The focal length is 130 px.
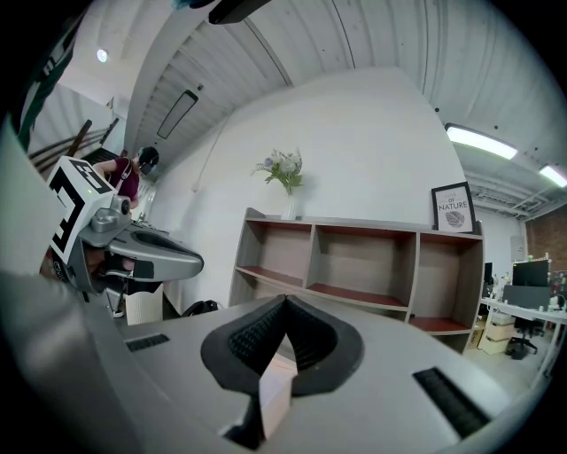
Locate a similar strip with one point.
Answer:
(275,390)

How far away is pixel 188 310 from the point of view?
0.625 m

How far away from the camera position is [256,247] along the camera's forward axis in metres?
0.667

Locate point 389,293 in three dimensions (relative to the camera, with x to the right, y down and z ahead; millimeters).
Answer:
(372, 230, 384)

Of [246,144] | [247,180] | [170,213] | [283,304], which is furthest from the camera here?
[170,213]

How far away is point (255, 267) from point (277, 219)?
0.899ft

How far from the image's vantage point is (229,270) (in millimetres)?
758

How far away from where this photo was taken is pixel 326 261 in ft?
1.704

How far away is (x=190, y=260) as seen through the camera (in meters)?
0.129

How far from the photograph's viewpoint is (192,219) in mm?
1146

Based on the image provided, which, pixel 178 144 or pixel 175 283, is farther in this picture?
pixel 178 144

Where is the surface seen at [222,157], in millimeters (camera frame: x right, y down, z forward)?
(-624, -713, 1171)

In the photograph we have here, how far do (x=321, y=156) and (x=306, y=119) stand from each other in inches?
16.08

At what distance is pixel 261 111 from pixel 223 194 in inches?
38.51

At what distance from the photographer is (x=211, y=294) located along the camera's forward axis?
0.789m

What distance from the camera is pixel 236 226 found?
0.816 meters

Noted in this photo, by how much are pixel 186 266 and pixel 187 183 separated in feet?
6.224

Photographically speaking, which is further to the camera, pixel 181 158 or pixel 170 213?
pixel 181 158
